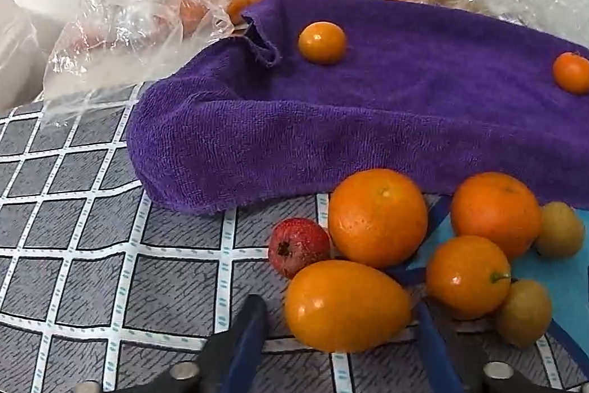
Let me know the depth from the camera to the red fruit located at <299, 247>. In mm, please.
That's 122 mm.
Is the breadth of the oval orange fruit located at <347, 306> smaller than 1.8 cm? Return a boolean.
False
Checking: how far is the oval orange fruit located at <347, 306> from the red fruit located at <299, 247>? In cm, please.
That's roughly 3.3 cm.
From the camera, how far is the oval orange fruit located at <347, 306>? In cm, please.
It's roughly 9.7 cm from the lens.
